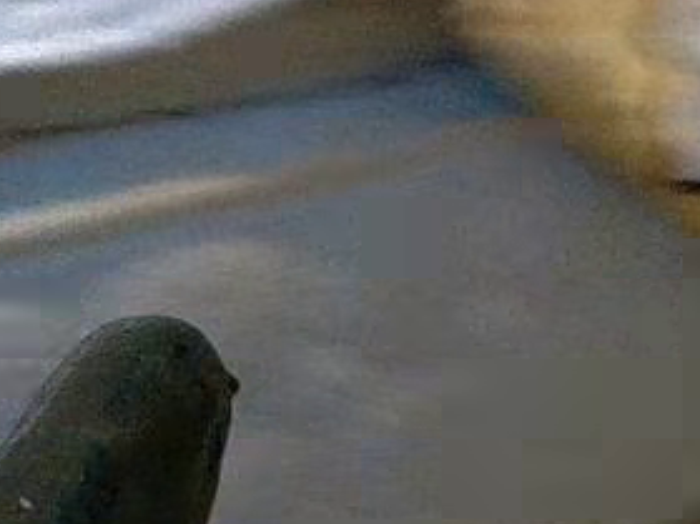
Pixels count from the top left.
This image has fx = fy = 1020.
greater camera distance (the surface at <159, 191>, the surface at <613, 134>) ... The surface at <613, 134>.
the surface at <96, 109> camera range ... 296 millimeters.
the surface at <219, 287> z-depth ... 333 millimeters.
